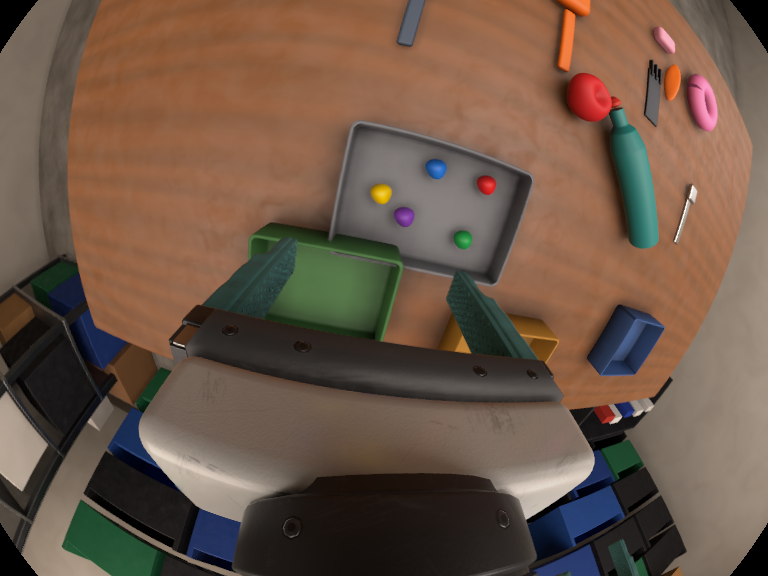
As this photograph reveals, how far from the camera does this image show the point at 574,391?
472 millimetres

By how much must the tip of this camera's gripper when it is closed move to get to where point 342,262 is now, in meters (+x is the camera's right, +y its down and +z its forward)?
(-0.043, -0.018, 0.131)

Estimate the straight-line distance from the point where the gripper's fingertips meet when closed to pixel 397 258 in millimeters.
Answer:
88

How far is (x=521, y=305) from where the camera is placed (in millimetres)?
358

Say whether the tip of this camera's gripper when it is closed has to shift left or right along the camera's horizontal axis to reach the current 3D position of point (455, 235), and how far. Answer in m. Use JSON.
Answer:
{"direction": "right", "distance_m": 0.086}

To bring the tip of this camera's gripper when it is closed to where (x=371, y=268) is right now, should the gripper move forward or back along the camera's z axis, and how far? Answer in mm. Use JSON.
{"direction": "forward", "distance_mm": 136}

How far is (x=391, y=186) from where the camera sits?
0.28 metres

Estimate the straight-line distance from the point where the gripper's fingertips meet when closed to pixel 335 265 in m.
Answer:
0.14

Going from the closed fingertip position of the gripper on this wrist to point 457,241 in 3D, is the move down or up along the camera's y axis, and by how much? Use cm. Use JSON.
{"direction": "up", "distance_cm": 4.0}

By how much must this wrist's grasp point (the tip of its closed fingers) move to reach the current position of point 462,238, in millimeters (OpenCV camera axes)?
(92, -42, 102)

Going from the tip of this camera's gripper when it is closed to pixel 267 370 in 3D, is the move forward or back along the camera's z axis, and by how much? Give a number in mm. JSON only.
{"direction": "back", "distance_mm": 128}

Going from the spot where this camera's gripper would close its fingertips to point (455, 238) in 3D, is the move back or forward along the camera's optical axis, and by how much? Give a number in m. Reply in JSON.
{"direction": "forward", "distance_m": 0.108}

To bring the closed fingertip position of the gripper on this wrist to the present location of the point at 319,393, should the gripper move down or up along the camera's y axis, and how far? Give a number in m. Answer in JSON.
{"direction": "down", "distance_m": 0.035}

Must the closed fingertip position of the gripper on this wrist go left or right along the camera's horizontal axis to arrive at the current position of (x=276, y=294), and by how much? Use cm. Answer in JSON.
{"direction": "left", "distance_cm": 5.4}

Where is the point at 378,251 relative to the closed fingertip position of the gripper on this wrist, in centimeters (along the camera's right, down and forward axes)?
(0.0, -2.5, 9.0)

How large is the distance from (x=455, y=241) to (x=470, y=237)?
0.058ft

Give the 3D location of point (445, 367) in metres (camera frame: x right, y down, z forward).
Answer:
(0.017, 0.022, 0.072)

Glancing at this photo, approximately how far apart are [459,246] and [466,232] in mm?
18

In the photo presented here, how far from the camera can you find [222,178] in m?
0.27

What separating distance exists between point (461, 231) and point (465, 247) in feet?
0.06
